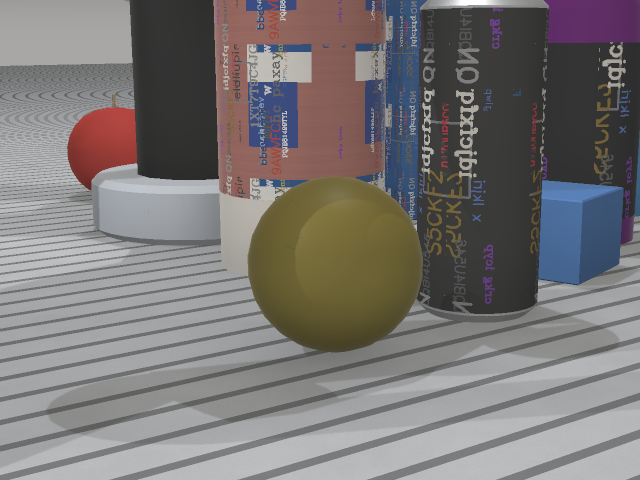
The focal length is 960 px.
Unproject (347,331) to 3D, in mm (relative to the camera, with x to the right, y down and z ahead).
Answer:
(10, 33, 342)

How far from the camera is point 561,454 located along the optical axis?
0.903 ft

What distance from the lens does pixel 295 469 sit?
0.267m

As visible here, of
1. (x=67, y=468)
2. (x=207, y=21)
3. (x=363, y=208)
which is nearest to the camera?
(x=67, y=468)

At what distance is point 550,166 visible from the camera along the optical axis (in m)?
0.546

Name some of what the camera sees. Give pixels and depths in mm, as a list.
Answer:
- can (481,156): 385 mm

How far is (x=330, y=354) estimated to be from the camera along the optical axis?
0.364 metres

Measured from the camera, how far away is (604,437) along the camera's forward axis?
287 mm

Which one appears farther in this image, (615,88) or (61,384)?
(615,88)

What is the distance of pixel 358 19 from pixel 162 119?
0.538 ft

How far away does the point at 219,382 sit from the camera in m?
0.335

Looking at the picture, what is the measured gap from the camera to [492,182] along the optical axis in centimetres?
38.7

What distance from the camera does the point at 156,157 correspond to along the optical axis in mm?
582

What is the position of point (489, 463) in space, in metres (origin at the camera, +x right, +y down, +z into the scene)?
(0.048, 0.063, 0.270)

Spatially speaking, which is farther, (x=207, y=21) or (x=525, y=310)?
(x=207, y=21)

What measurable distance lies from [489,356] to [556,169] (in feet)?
0.701

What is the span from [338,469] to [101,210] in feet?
1.158

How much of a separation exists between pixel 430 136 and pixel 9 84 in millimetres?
2517
